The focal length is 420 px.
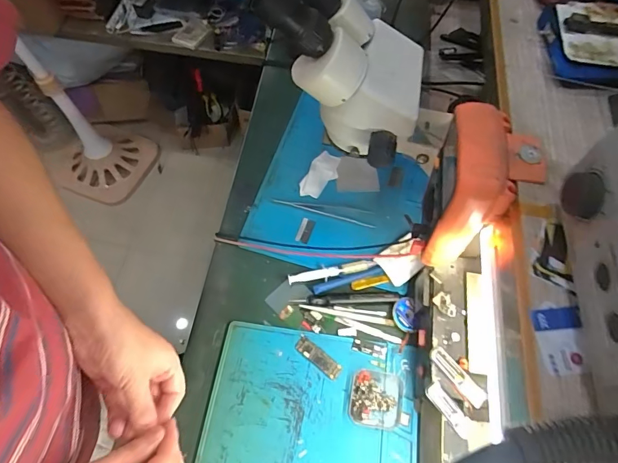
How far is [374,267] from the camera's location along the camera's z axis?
1.907 ft

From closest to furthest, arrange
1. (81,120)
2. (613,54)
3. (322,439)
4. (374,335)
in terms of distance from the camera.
1. (613,54)
2. (322,439)
3. (374,335)
4. (81,120)

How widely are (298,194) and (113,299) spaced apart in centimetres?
31.3

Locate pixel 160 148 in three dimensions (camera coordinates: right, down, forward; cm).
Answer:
(-54.7, -30.8, 156.2)

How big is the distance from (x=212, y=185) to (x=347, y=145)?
1.11 meters

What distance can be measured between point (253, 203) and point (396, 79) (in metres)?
0.29

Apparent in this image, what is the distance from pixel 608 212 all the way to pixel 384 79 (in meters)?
0.27

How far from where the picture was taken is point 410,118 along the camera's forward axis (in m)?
0.42

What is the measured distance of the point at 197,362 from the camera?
0.54 metres

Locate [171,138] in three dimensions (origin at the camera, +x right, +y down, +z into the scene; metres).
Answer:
(-0.526, -0.359, 1.621)

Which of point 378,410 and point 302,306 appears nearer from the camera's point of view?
point 378,410

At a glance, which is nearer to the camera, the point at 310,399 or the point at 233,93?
the point at 310,399

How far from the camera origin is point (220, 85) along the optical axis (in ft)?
4.84

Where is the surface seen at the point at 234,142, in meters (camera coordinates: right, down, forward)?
(-0.271, -0.330, 1.534)

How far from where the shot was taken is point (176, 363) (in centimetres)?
43.7

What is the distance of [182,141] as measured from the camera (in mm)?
1560

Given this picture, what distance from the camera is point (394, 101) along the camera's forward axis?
41.4cm

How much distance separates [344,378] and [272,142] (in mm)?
453

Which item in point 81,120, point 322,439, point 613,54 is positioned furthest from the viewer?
point 81,120

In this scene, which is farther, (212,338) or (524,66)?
(212,338)

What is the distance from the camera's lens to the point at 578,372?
246 mm

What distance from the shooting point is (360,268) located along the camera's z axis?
0.58 meters

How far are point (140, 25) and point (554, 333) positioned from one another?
121.2cm
